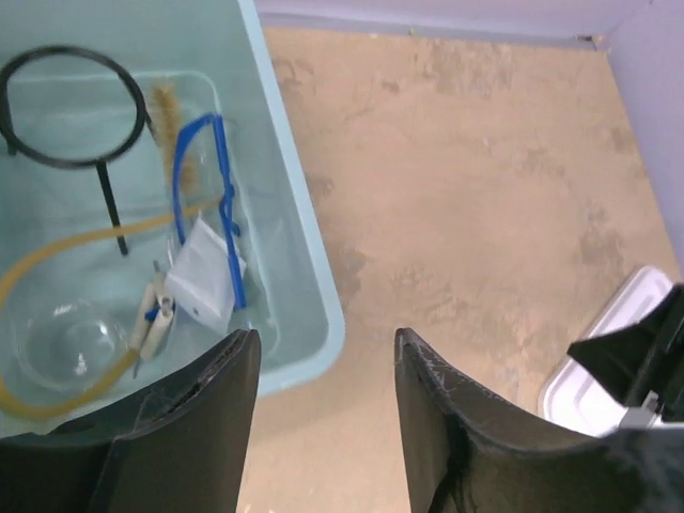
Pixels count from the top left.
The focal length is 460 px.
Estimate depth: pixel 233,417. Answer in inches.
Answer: 4.4 inches
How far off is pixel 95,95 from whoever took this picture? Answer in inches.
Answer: 15.2 inches
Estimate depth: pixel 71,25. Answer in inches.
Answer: 12.5 inches
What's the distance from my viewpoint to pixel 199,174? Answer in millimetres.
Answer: 387 millimetres
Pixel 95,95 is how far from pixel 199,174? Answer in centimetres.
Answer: 11.0 centimetres
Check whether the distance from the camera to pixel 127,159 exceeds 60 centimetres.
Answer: no
